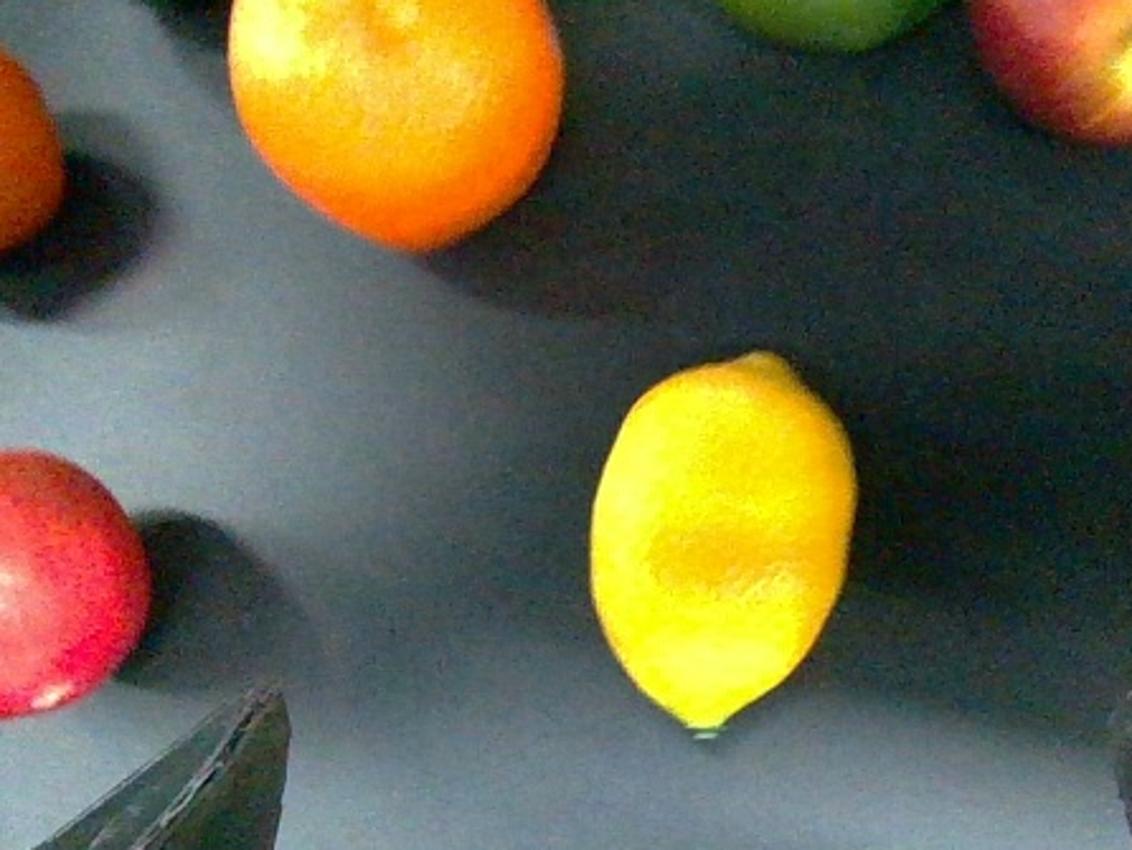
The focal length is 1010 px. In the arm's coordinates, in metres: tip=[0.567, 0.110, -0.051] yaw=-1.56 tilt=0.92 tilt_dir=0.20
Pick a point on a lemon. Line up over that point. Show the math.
Lemon: at (724, 503)
Where the gripper would land: (793, 827)
Error right in the image ≈ -0.008 m
Error up in the image ≈ 0.068 m
Image right, in the arm's axes = (cos(yaw), sin(yaw)) = (cos(-1.56), sin(-1.56)) = (0.011, -1.000)
Image up, in the arm's axes = (-sin(yaw), cos(yaw)) = (1.000, 0.011)
Move = error right · image right + error up · image up = -0.008 · (0.011, -1.000) + 0.068 · (1.000, 0.011) = (0.068, 0.009) m
Goal = tip + move = (0.567, 0.110) + (0.068, 0.009) = (0.635, 0.119) m
Distance to move = √(0.068² + 0.009²) = 0.069 m
Lined up to begin with (within 0.02 m)? 0.069 ≥ 0.02, so no
